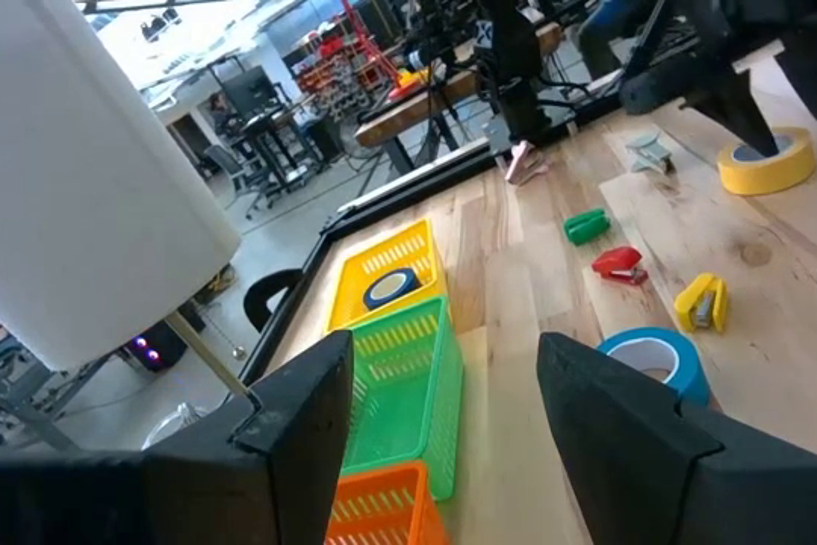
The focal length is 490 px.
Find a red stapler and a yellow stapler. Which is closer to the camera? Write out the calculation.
Red stapler: at (619, 268), depth: about 36.9 cm
Yellow stapler: at (699, 300), depth: about 30.4 cm
Depths: 30.4 < 36.9
Answer: yellow stapler
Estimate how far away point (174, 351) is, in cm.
338.2
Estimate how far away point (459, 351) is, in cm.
39.3
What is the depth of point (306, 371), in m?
0.08
